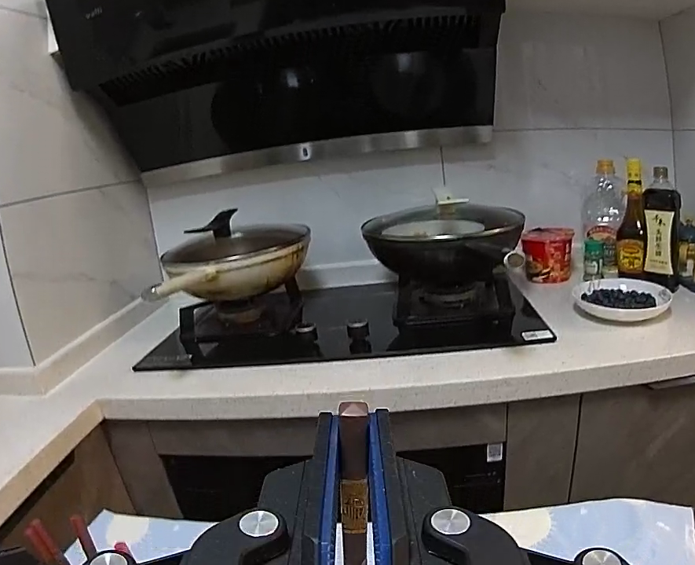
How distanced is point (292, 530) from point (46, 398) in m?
0.89

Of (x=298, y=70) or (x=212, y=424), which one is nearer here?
(x=212, y=424)

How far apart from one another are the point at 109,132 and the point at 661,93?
56.81 inches

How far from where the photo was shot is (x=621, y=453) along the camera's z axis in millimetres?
690

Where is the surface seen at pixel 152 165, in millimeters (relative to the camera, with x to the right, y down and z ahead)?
(-502, -306, 1166)

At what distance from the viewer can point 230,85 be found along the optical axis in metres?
1.02

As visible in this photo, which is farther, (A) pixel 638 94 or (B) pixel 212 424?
(A) pixel 638 94

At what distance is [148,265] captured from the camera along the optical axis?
1.25 metres

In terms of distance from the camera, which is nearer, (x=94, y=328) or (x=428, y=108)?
(x=94, y=328)

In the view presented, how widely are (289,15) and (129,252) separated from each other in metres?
0.71

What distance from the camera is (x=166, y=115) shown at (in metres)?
1.06

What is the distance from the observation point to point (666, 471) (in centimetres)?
69.2

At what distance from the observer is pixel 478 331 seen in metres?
0.82

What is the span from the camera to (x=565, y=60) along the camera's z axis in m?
1.07

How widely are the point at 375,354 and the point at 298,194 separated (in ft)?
1.90

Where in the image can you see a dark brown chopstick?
(353, 535)

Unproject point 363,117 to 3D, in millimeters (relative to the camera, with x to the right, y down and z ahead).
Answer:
(35, -379, 1074)

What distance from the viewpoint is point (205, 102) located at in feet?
3.44
